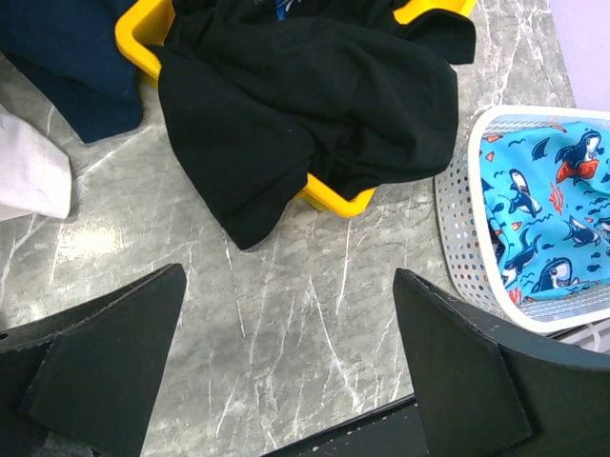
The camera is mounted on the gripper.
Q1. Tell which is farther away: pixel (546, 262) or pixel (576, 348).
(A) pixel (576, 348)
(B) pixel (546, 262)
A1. B

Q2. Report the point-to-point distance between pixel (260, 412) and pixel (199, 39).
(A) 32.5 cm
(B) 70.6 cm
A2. A

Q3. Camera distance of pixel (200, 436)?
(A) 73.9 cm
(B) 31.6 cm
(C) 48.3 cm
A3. B

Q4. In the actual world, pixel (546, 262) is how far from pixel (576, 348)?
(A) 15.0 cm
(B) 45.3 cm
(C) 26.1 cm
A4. B

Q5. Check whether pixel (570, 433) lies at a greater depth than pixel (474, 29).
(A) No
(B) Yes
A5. A

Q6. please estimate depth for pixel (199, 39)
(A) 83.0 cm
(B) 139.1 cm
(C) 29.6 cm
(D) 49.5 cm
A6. C

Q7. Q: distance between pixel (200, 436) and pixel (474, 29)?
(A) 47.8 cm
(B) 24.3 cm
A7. A

